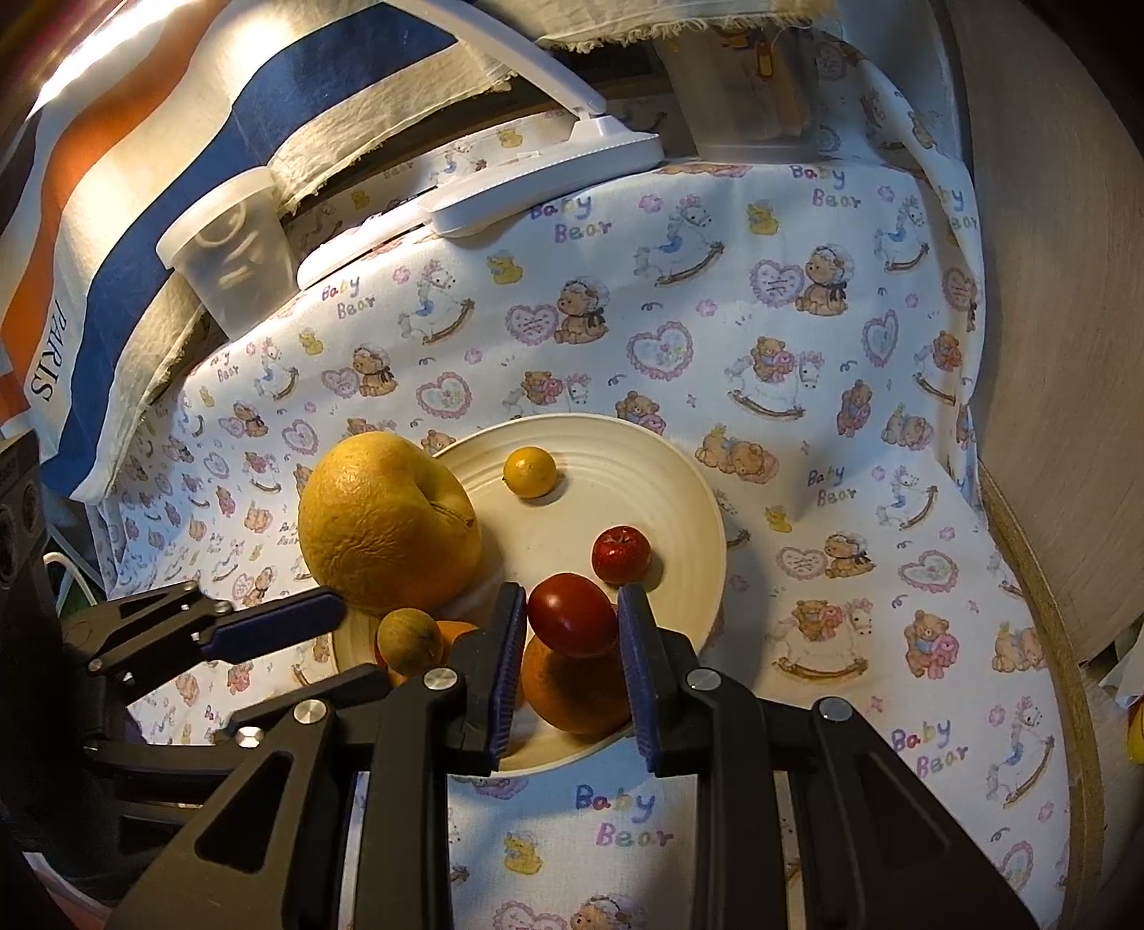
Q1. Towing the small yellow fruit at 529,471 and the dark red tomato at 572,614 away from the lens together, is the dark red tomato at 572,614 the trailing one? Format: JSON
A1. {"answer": "yes"}

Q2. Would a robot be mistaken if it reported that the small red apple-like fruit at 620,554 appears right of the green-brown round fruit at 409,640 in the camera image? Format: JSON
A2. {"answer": "no"}

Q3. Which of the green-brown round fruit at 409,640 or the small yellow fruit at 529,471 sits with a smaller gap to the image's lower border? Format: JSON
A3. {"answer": "the green-brown round fruit"}

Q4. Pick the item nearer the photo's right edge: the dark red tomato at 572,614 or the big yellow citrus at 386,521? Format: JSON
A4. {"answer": "the dark red tomato"}

